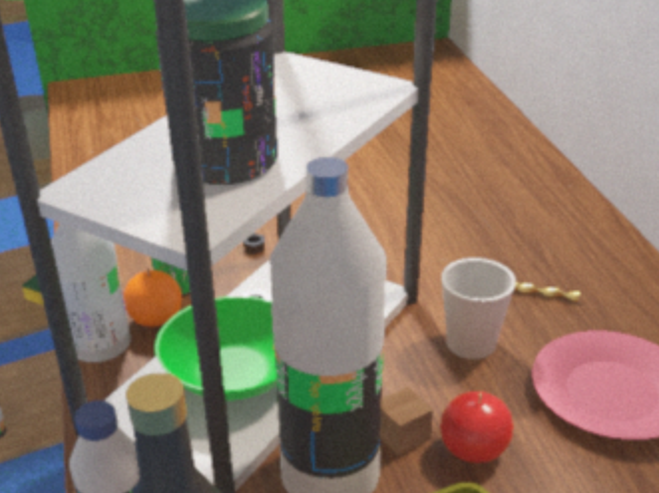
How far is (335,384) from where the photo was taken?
2.333 feet

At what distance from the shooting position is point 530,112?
55.70 inches

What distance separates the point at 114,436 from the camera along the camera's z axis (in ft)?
2.230

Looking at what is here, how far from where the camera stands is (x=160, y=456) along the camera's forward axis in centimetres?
48.4

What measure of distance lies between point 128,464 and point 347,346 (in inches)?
7.34

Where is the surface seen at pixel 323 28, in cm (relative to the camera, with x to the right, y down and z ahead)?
(-1.1, -37.5, 163.0)

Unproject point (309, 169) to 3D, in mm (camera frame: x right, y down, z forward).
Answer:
(-14, -53, 653)

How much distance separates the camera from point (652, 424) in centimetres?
86.0

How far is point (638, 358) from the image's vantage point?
942 millimetres

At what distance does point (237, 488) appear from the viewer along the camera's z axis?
812 mm

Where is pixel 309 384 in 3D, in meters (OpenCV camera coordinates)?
(-0.015, 0.107, 0.714)

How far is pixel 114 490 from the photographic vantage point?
684 mm

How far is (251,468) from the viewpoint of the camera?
2.704ft
